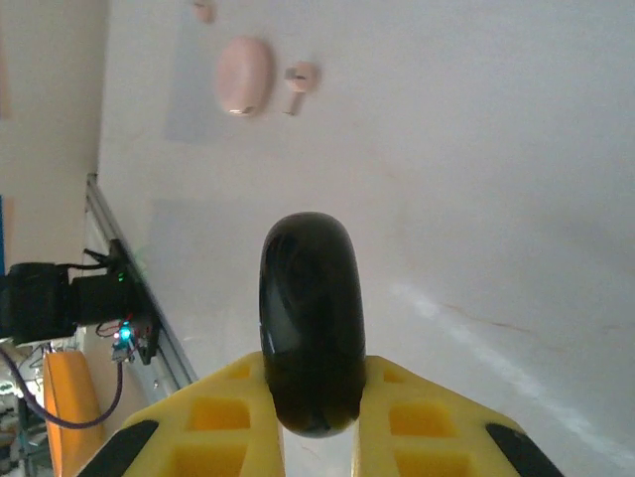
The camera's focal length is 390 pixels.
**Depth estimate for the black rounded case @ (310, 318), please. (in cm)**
approx. 6.9 cm

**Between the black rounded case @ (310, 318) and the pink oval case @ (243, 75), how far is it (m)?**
approx. 0.209 m

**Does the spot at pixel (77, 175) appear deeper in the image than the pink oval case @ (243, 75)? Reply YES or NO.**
YES

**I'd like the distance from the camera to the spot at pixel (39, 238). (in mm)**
approx. 700 mm

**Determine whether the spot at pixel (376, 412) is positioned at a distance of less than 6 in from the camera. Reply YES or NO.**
YES

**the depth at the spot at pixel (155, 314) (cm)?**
approx. 44.2 cm

